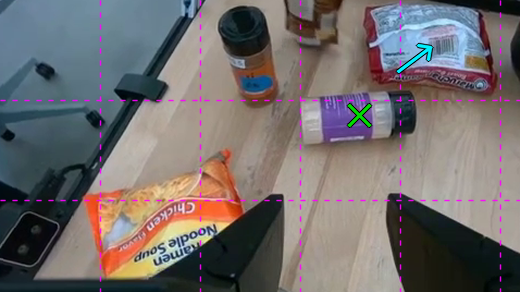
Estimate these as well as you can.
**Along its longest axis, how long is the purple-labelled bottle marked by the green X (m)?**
Roughly 0.111 metres

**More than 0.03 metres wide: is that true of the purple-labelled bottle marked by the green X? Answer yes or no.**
Yes

